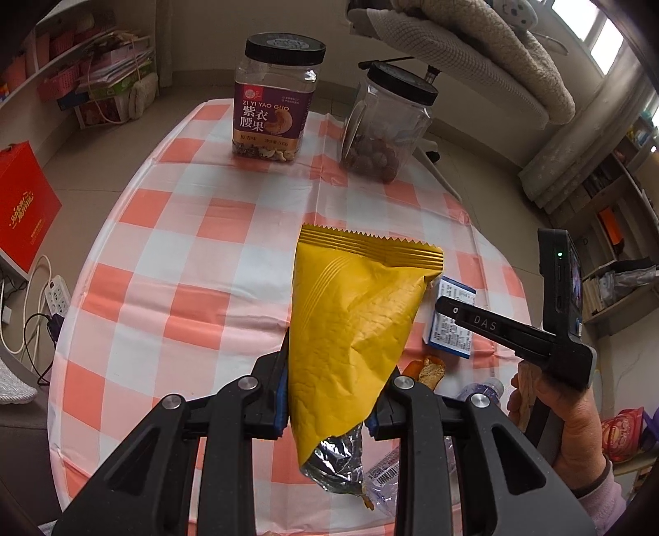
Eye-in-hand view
am i right that pixel (148, 96) is further from camera than pixel (475, 167)
Answer: No.
am i right that pixel (542, 250) is further from camera than pixel (227, 455)
Answer: Yes.
am i right that pixel (268, 393) is further from camera than pixel (341, 134)
Answer: No.
Estimate the distance that separates pixel (268, 393) and pixel (329, 415). A rough figure will do. Say it as you would aloud.
Answer: Two centimetres.
Range to pixel (329, 415)? A rough figure will do. Say it as you would aloud.
Answer: Seven centimetres.
Work out how far pixel (341, 134) is from pixel (475, 167). A rough figure will do. Say it as you would aloud.
Answer: One hundred five centimetres.
